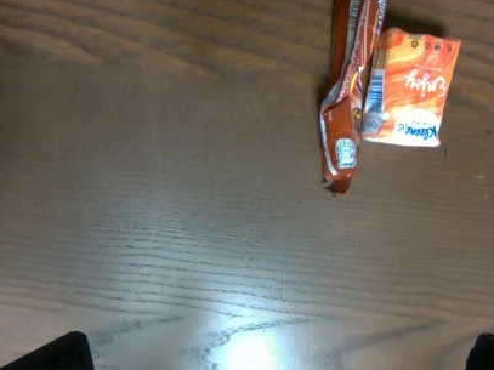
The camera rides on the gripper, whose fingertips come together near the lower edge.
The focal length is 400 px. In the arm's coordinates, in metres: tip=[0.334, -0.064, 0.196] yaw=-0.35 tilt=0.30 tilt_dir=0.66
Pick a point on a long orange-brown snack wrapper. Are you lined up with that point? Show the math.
Long orange-brown snack wrapper: pixel (346, 80)
Going straight down, the gripper lands at: (233, 205)
Error right in the image ≈ 0.072 m
Error up in the image ≈ 0.087 m
Image right, in the arm's axes = (cos(yaw), sin(yaw)) = (cos(-0.35), sin(-0.35)) = (0.939, -0.343)
Image up, in the arm's axes = (-sin(yaw), cos(yaw)) = (0.343, 0.939)
Move = error right × image right + error up × image up = 0.072 × (0.939, -0.343) + 0.087 × (0.343, 0.939) = (0.097, 0.057) m
Goal = tip + move = (0.334, -0.064) + (0.097, 0.057) = (0.431, -0.007) m
Length of the move = √(0.097² + 0.057²) = 0.113 m
Lined up (within 0.02 m)? 0.113 ≥ 0.02, so no
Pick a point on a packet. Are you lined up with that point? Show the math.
Packet: pixel (414, 61)
Going straight down, the gripper lands at: (233, 205)
Error right in the image ≈ 0.118 m
Error up in the image ≈ 0.100 m
Image right, in the arm's axes = (cos(yaw), sin(yaw)) = (cos(-0.35), sin(-0.35)) = (0.939, -0.343)
Image up, in the arm's axes = (-sin(yaw), cos(yaw)) = (0.343, 0.939)
Move = error right × image right + error up × image up = 0.118 × (0.939, -0.343) + 0.100 × (0.343, 0.939) = (0.145, 0.053) m
Goal = tip + move = (0.334, -0.064) + (0.145, 0.053) = (0.479, -0.011) m
Length of the move = √(0.145² + 0.053²) = 0.154 m
Lined up (within 0.02 m)? 0.154 ≥ 0.02, so no
